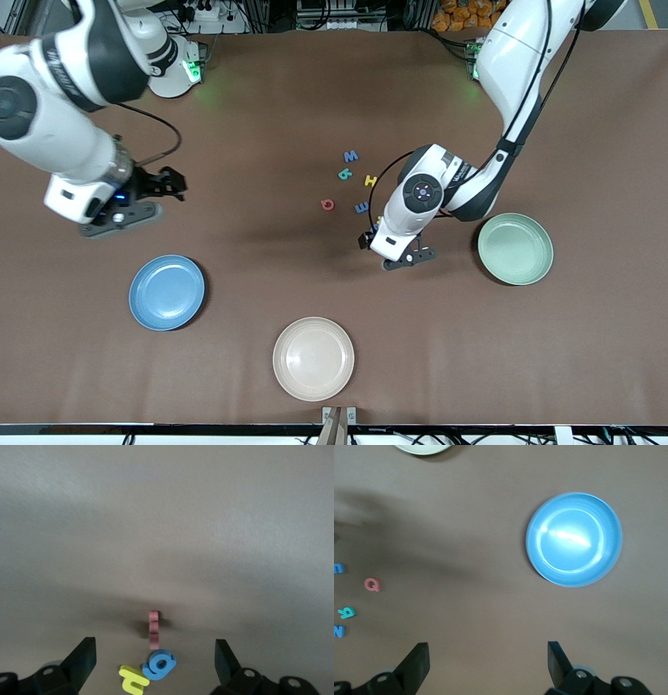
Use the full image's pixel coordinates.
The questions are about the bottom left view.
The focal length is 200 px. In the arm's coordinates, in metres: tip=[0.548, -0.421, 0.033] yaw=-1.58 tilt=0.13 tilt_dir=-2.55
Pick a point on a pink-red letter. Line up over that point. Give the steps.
Pink-red letter: at (154, 628)
Going straight down, the gripper lands at: (155, 636)
Gap right in the picture ≈ -0.001 m
Gap up in the picture ≈ 0.007 m
Picture right, in the arm's axes = (cos(yaw), sin(yaw)) = (cos(-1.58), sin(-1.58)) = (-0.009, -1.000)
Picture up, in the arm's axes = (-sin(yaw), cos(yaw)) = (1.000, -0.009)
Move = gap right × picture right + gap up × picture up = -0.001 × (-0.009, -1.000) + 0.007 × (1.000, -0.009) = (0.007, 0.001) m
Target = tip + move = (0.548, -0.421) + (0.007, 0.001) = (0.555, -0.420) m
Length of the move = √(0.007² + 0.001²) = 0.007 m
Lined up to begin with (within 0.02 m)? 0.007 < 0.02, so yes
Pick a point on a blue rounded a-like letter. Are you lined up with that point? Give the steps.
Blue rounded a-like letter: at (158, 664)
Going straight down, the gripper lands at: (155, 636)
Gap right in the picture ≈ 0.002 m
Gap up in the picture ≈ -0.042 m
Picture right, in the arm's axes = (cos(yaw), sin(yaw)) = (cos(-1.58), sin(-1.58)) = (-0.009, -1.000)
Picture up, in the arm's axes = (-sin(yaw), cos(yaw)) = (1.000, -0.009)
Move = gap right × picture right + gap up × picture up = 0.002 × (-0.009, -1.000) + (-0.042) × (1.000, -0.009) = (-0.042, -0.002) m
Target = tip + move = (0.548, -0.421) + (-0.042, -0.002) = (0.506, -0.423) m
Length of the move = √((-0.042)² + (-0.002)²) = 0.042 m
Lined up (within 0.02 m)? 0.042 ≥ 0.02, so no
